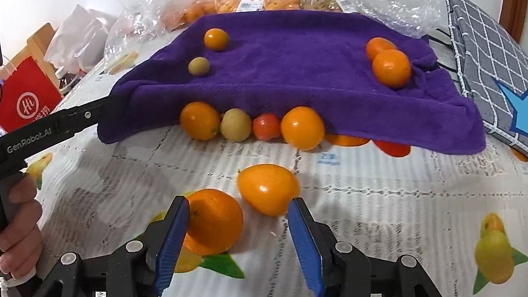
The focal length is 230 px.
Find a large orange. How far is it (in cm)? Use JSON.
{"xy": [213, 220], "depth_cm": 12.2}
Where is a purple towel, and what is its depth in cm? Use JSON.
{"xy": [301, 76], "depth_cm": 23.2}
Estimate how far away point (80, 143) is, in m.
0.235
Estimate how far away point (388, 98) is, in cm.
14.6
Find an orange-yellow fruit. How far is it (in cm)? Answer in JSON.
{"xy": [268, 192], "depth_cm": 13.1}
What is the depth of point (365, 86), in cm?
20.4
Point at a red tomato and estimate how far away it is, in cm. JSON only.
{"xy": [266, 125], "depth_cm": 17.6}
